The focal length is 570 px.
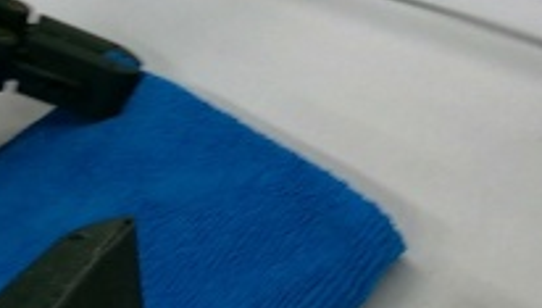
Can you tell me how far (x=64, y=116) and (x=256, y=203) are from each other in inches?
3.80

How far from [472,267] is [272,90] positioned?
10.3cm

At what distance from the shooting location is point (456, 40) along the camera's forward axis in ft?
0.646

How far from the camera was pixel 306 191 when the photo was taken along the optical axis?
0.166m

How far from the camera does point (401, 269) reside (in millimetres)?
150

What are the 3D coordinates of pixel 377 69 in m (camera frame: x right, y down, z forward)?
(0.038, -0.029, 0.202)

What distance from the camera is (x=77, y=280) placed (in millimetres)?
76

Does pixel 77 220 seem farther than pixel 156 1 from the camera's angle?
No

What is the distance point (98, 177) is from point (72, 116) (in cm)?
3.6

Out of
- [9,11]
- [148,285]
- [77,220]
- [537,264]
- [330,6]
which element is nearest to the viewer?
[537,264]

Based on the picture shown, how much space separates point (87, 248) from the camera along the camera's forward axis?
85 millimetres

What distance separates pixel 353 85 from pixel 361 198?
0.056 m

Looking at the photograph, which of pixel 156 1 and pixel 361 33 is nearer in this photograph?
pixel 361 33

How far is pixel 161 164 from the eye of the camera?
7.67 inches

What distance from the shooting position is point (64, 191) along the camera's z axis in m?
0.202

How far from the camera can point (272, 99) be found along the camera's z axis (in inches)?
8.36

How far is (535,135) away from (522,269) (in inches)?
1.72

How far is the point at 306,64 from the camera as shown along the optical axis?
218 mm

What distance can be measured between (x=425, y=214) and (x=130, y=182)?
0.319 feet

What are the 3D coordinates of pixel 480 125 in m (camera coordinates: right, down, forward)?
(0.064, -0.009, 0.171)

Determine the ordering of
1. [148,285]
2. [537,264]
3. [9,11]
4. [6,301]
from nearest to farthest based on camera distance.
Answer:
[6,301], [537,264], [148,285], [9,11]

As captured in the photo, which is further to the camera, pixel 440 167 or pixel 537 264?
pixel 440 167

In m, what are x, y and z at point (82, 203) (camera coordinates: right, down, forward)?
(-0.063, 0.017, 0.196)
